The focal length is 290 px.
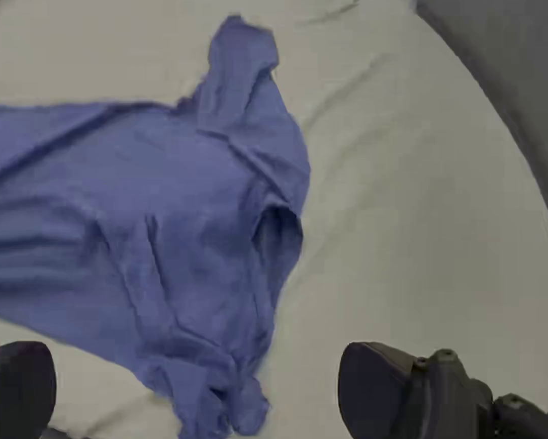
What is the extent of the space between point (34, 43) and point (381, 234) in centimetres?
85.1

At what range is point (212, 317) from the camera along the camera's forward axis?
0.25 m

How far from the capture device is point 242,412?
0.22m

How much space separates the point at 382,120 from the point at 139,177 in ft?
1.33

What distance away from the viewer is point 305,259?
313 millimetres

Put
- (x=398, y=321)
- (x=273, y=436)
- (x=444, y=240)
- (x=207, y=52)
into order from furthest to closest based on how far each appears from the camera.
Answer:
(x=207, y=52) > (x=444, y=240) > (x=398, y=321) > (x=273, y=436)

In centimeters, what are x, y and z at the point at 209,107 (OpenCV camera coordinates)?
(-9.1, -16.8, 40.1)

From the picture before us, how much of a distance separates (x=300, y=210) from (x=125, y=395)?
27.0 cm

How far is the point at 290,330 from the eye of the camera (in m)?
0.27

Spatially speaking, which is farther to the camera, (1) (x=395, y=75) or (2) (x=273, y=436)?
(1) (x=395, y=75)

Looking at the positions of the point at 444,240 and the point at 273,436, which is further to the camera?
the point at 444,240

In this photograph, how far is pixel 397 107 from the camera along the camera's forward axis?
19.96 inches

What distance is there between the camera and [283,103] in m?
0.44

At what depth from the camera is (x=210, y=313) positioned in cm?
25.3

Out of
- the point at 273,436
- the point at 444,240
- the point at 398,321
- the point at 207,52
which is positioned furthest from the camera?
the point at 207,52

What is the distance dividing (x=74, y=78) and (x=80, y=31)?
24.1cm

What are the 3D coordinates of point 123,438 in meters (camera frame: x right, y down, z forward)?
(-0.120, 0.203, 0.186)

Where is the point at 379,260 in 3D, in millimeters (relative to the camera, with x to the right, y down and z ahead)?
(127, 47, 332)

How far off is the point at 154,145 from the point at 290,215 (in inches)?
7.82

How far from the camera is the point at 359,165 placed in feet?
1.32

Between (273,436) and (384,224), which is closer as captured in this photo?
(273,436)

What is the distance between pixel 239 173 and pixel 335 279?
0.17 metres

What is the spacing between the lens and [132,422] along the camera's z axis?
0.641ft
